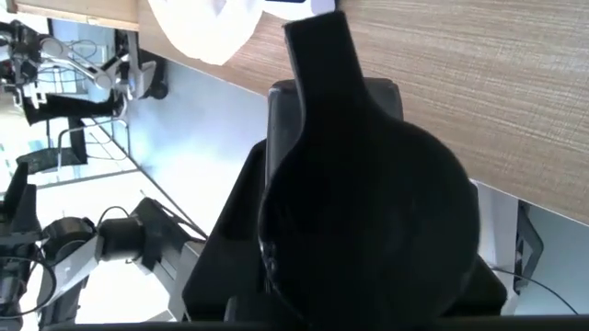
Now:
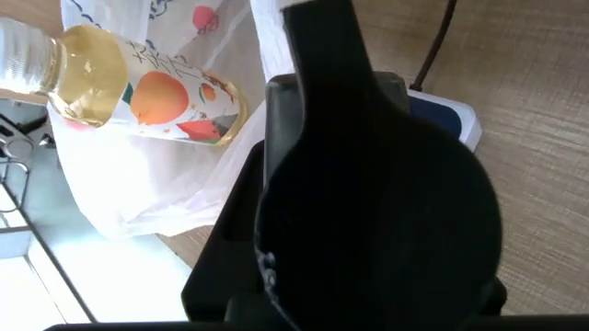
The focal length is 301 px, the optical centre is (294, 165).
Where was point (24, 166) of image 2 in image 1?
[124, 122]
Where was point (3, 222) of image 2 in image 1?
[120, 167]
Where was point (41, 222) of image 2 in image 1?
[145, 164]
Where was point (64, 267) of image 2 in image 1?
[169, 192]
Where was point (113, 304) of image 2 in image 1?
[209, 211]
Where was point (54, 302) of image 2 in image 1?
hidden
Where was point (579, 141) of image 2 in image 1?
out of view
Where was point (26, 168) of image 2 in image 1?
[125, 124]
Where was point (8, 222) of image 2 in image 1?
[124, 166]
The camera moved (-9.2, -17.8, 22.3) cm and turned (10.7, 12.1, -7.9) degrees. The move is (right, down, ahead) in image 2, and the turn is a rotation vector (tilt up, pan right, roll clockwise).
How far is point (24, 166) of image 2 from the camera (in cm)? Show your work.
Match in image 1: (124, 122)
Lens distortion: small
With the camera's turn undone = (124, 122) rotated by (-10.7, -12.1, 7.9) degrees = (37, 145)
Shift in y = 145 - 166 = -21 px
Pixels from centre = 145 - 165 = -20 px
Depth = (focal length × move down - pixels from centre × move ahead) / shift = (301 × (-17.8) - (-20) × 22.3) / (-21) = (-5357.8 - (-446)) / (-21) = -4911.8 / (-21) = 233.9 cm
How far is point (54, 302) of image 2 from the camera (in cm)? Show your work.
Match in image 1: hidden, so can't triangulate
Depth by eye ≈ 189.3 cm
